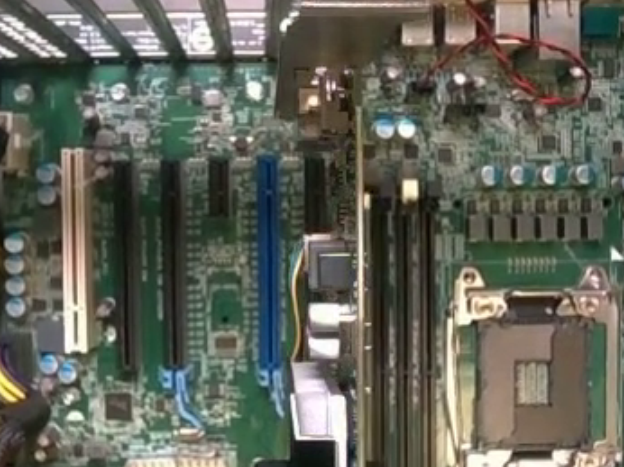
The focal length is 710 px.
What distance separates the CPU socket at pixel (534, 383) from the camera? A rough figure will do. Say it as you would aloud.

Three hundred nineteen millimetres.

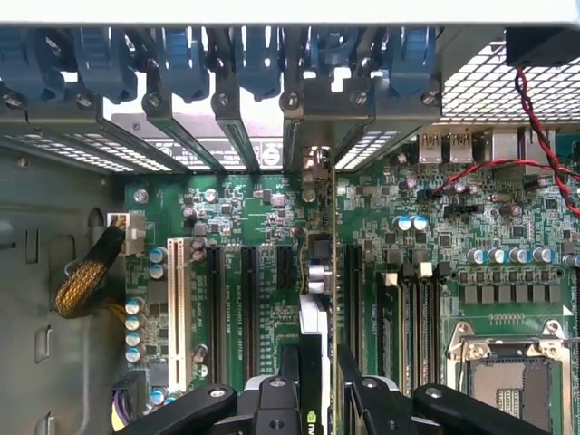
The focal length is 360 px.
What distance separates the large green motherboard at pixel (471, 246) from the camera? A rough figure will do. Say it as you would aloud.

Two hundred seventeen millimetres.

